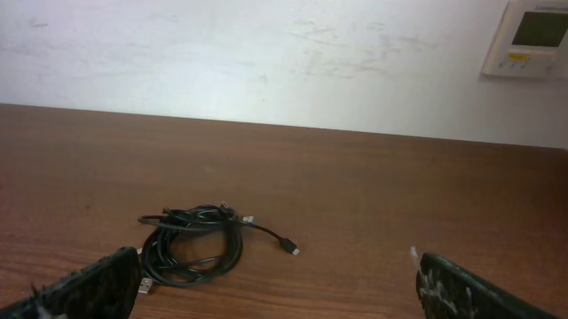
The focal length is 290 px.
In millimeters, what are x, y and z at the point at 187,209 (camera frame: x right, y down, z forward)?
(-120, 66, 370)

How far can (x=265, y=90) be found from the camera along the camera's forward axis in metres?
0.591

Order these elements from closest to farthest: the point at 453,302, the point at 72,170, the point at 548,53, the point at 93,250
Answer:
1. the point at 453,302
2. the point at 93,250
3. the point at 72,170
4. the point at 548,53

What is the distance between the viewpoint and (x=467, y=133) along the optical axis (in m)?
0.598

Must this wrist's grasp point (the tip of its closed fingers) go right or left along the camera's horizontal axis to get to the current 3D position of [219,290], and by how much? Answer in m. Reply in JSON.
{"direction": "left", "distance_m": 0.058}

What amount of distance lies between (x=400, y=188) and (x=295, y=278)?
0.237 m

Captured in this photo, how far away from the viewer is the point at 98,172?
43.1 centimetres

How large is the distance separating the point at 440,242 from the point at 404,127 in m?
0.318

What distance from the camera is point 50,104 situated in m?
0.642

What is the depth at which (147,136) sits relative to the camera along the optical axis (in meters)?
0.544

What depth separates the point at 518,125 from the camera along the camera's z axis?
0.579m

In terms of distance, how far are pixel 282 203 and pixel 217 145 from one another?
198 millimetres

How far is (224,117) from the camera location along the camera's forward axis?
2.054ft

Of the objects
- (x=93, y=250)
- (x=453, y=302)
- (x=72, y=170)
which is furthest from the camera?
(x=72, y=170)

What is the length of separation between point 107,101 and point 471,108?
765mm

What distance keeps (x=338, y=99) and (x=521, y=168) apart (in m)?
0.352

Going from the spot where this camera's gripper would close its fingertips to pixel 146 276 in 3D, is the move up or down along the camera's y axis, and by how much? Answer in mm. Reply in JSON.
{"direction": "down", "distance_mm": 80}

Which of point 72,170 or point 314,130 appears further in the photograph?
point 314,130

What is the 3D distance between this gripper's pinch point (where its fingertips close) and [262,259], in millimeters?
226

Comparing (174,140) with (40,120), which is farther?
(40,120)

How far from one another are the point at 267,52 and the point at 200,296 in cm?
44.3

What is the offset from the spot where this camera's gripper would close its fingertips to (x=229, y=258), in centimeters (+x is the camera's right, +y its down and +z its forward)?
(-5.4, 6.9, 20.3)

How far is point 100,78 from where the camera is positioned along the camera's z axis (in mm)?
603

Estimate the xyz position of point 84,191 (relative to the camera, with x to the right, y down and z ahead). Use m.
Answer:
(-0.268, 0.046, 0.389)

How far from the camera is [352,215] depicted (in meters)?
0.378

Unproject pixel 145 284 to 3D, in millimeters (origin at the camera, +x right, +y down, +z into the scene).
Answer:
(-130, 121, 272)

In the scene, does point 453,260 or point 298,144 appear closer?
point 453,260
